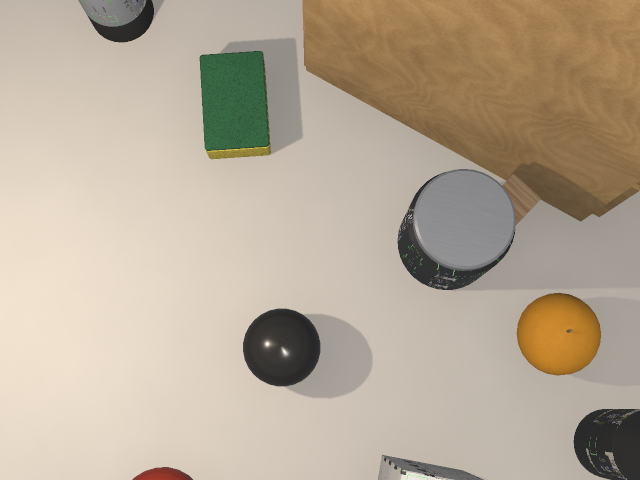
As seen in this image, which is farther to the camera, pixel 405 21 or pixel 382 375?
pixel 382 375

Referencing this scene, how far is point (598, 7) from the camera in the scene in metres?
0.55

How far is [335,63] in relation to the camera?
87.0cm

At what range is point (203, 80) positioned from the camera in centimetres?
89.2

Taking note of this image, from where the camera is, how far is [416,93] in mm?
830

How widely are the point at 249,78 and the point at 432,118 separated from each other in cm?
16.7

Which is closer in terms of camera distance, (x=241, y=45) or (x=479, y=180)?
(x=479, y=180)

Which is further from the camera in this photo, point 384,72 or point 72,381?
point 72,381

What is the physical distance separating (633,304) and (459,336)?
0.16 m

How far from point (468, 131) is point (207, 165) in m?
0.24

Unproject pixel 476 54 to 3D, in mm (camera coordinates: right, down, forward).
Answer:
(108, -128, 692)

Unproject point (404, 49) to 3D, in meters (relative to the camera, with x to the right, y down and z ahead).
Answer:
(0.064, -0.144, 0.755)

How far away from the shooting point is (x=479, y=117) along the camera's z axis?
803 millimetres

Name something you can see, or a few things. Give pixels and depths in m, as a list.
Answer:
- jar (456, 229): 0.784 m

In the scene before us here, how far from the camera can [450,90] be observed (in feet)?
2.57

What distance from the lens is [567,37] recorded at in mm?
598

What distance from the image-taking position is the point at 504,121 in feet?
2.56

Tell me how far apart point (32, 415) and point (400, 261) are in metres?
0.35
